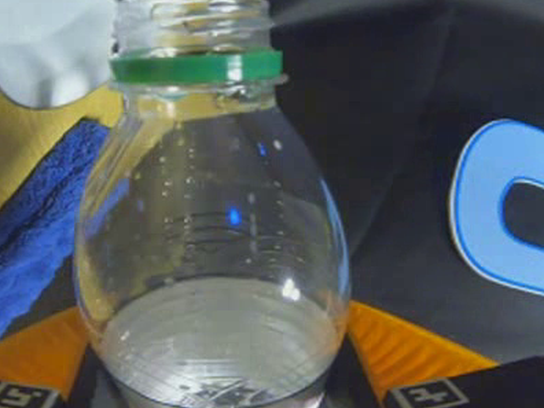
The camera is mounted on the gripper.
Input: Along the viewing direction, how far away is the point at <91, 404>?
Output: ~9.0 centimetres
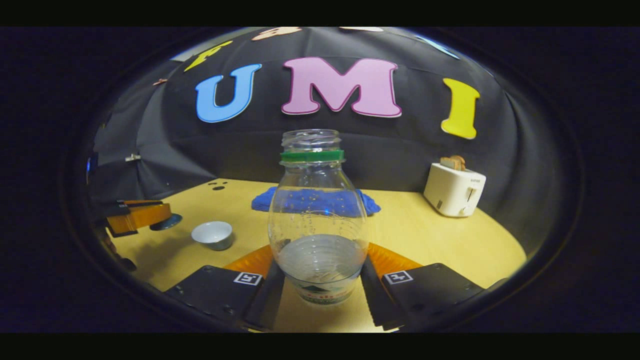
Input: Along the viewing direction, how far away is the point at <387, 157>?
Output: ~47.7 centimetres
